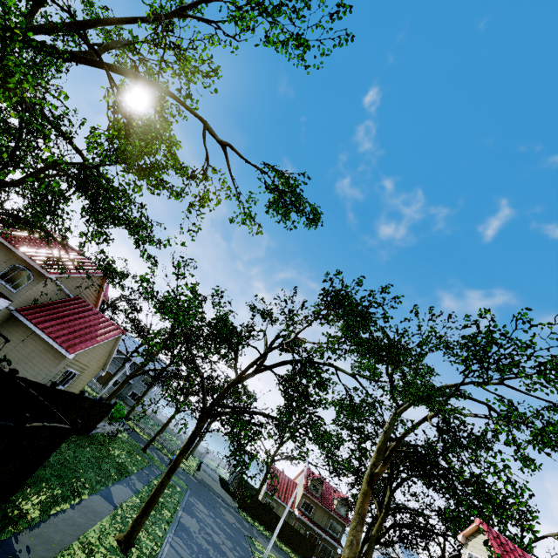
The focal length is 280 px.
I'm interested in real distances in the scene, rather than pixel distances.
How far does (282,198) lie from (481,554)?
23.9 metres

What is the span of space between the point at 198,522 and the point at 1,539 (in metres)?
17.1

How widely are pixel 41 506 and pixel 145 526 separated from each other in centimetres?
636

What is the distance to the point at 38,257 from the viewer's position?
20500mm

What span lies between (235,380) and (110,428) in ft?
52.4

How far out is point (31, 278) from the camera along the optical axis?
64.8 feet

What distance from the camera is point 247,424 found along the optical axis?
12367 mm

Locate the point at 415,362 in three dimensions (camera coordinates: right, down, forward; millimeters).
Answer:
(12823, 7825, 26219)

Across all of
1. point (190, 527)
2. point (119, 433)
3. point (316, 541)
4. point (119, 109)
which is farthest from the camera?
point (316, 541)

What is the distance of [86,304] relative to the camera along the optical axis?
23.4 m

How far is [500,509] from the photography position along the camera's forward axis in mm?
17312

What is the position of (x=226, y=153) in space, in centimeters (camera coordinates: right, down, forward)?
(-364, -863, 1923)

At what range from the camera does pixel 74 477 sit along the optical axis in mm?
12875

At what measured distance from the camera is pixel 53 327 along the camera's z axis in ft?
64.1

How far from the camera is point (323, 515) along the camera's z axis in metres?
43.2

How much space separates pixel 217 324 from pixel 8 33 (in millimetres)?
13622

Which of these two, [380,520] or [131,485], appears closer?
[131,485]

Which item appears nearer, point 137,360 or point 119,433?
point 119,433

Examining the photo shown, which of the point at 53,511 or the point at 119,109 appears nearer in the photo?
the point at 53,511

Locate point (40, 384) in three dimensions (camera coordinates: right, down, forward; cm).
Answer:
(-986, 435, 1154)

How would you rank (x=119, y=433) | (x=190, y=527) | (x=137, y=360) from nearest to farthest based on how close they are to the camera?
(x=190, y=527) < (x=119, y=433) < (x=137, y=360)

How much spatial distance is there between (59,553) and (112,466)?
10.2 m

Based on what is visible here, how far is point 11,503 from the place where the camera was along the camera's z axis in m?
8.38
